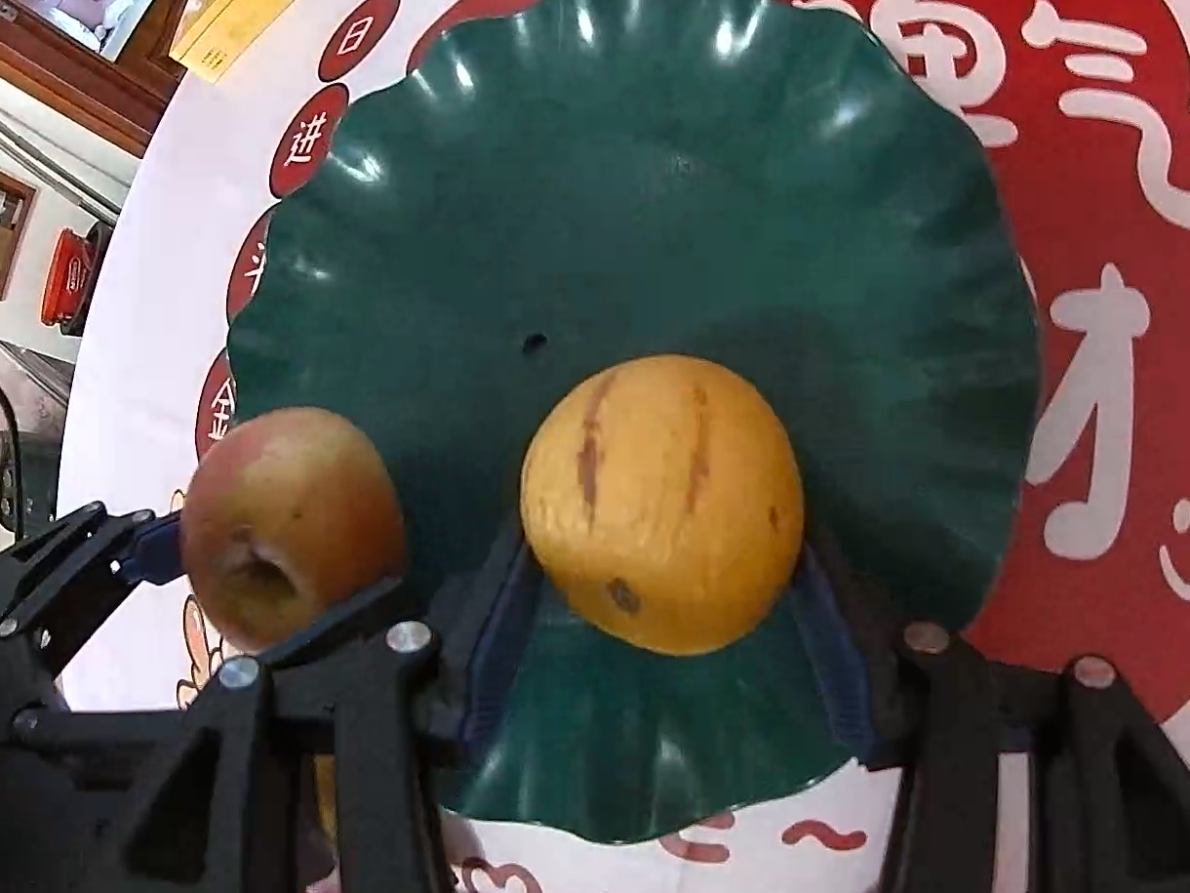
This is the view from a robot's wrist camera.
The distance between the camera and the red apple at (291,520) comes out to 110 mm.
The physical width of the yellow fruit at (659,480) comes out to 47 mm.
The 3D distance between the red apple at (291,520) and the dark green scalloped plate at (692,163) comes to 133 mm.
